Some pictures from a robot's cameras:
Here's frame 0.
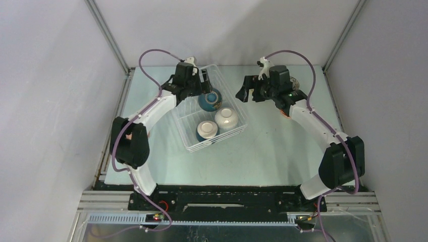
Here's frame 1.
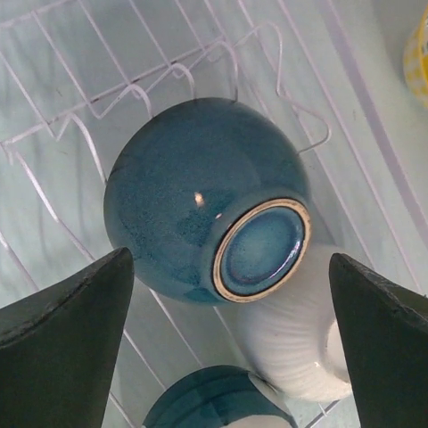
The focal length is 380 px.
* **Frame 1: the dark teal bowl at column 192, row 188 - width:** 4 in.
